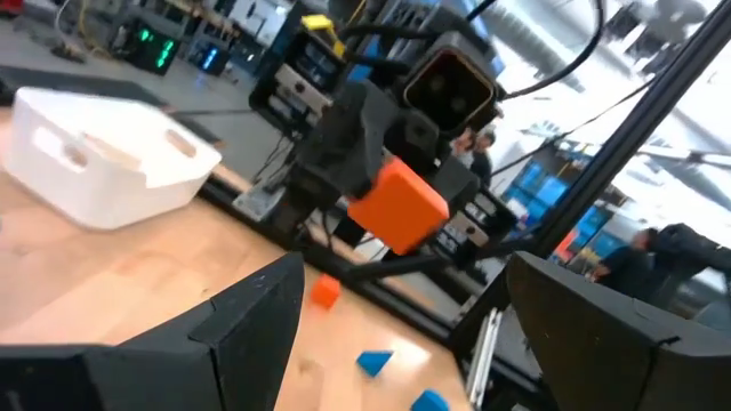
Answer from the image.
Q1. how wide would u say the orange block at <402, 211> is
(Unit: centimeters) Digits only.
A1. 3.1

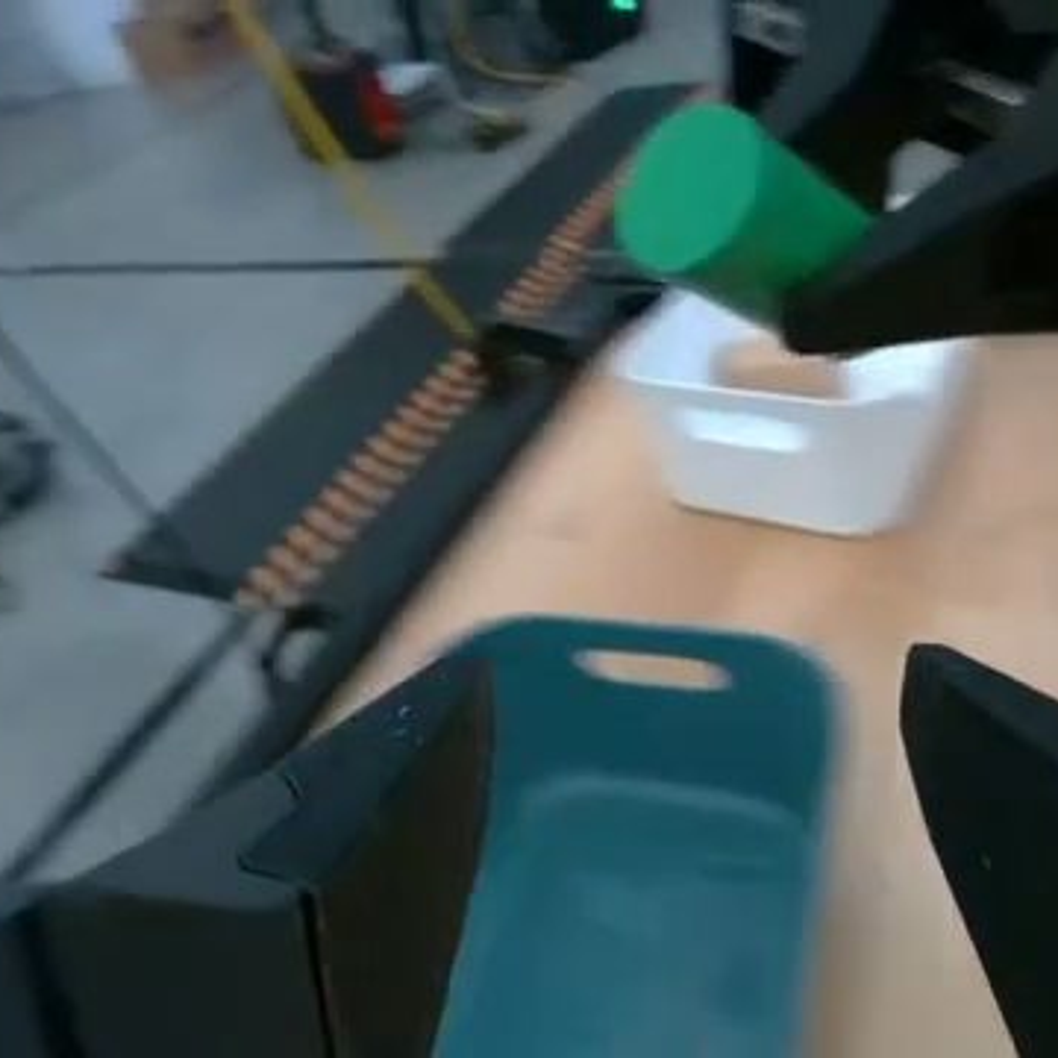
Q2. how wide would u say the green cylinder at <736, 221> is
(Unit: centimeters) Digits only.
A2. 3.5

